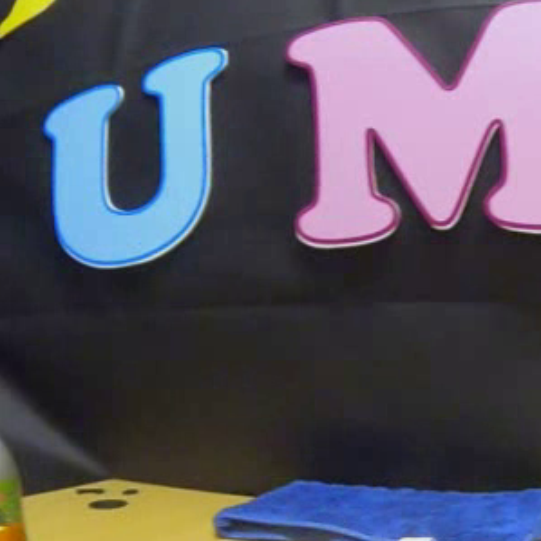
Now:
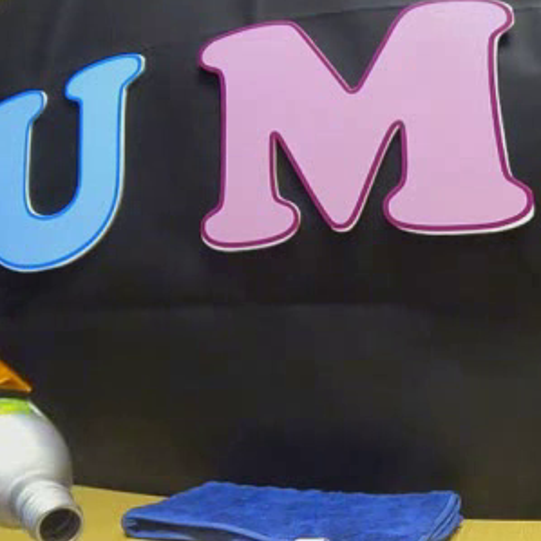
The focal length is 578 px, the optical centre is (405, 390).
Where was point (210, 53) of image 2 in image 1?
[298, 48]
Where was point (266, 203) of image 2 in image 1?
[364, 200]
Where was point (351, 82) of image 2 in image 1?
[447, 79]
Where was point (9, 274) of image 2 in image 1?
[89, 270]
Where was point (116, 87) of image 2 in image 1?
[199, 82]
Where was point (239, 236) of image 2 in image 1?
[336, 232]
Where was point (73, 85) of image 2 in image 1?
[151, 80]
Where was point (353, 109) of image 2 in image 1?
[451, 107]
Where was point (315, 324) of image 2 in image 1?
[415, 322]
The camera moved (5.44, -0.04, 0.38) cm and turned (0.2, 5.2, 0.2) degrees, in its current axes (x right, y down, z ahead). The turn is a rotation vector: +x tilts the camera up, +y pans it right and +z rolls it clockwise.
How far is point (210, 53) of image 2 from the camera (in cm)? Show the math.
In image 1: (298, 48)
Lens distortion: too large to triangulate
Estimated depth ≈ 59.8 cm
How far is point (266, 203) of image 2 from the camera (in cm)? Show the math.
In image 1: (364, 200)
Lens distortion: too large to triangulate
Estimated depth ≈ 63.6 cm
